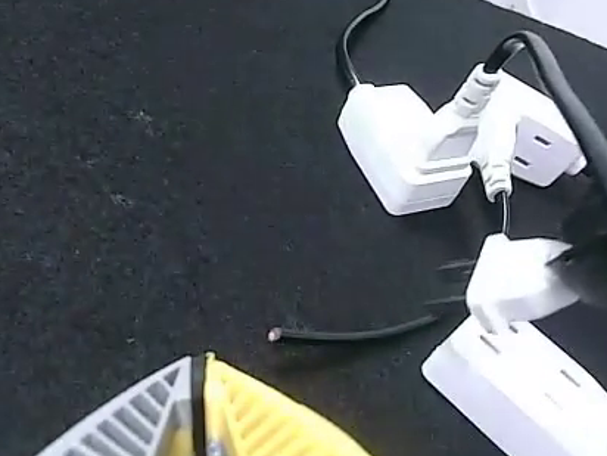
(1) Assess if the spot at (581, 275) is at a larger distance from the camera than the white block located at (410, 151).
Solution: no
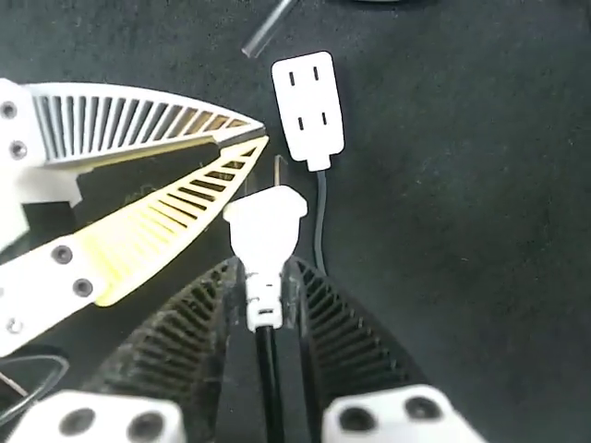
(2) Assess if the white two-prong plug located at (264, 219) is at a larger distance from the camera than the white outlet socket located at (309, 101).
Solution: no
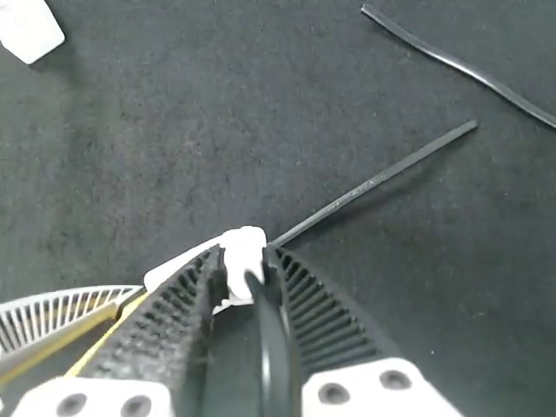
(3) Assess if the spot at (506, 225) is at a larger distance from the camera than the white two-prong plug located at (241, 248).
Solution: yes
